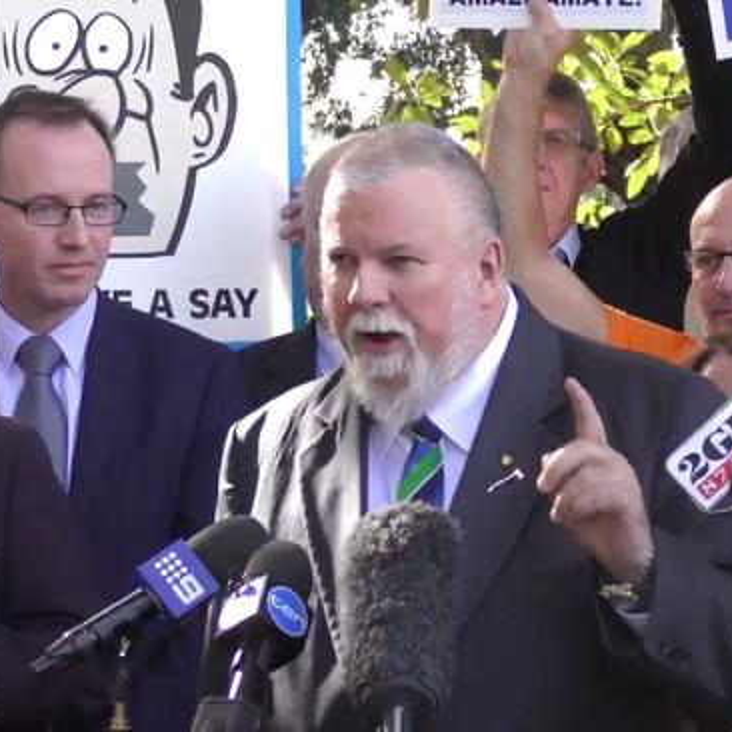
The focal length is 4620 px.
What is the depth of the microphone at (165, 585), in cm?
704.2
